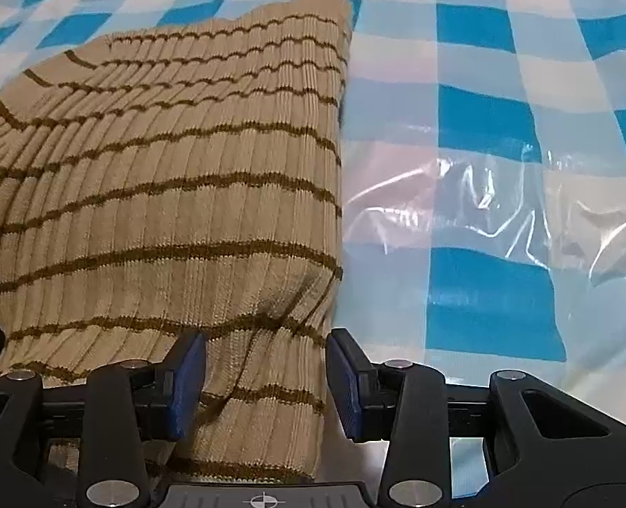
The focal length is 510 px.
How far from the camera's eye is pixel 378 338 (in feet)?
0.61

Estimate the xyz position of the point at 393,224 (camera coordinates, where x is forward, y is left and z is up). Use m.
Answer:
(0.218, -0.035, 0.012)

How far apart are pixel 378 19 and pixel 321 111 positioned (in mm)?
153

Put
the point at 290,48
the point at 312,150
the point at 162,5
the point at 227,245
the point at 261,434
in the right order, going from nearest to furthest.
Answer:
the point at 261,434 → the point at 227,245 → the point at 312,150 → the point at 290,48 → the point at 162,5

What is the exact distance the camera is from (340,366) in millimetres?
115

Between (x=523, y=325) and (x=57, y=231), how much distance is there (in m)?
0.19

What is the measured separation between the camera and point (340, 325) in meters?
0.19

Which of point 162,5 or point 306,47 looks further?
point 162,5

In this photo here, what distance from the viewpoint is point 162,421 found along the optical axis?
0.09 metres

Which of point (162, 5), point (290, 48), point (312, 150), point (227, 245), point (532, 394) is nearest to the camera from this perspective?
point (532, 394)

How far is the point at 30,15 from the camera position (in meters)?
0.41

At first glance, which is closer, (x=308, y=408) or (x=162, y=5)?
(x=308, y=408)

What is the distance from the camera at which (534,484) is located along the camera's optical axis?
0.194 ft

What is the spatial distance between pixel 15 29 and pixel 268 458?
0.46m

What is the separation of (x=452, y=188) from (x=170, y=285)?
13.2 cm

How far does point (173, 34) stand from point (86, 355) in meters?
0.20

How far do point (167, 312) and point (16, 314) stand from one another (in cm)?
7.4

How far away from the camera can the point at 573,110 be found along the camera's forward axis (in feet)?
0.85

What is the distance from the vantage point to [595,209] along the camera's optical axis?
218 mm

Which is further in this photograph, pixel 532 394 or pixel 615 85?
pixel 615 85

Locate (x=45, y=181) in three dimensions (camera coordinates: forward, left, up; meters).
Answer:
(0.200, 0.116, 0.031)

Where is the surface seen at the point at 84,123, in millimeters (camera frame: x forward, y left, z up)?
(212, 103, 59)

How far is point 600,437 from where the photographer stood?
0.219 feet
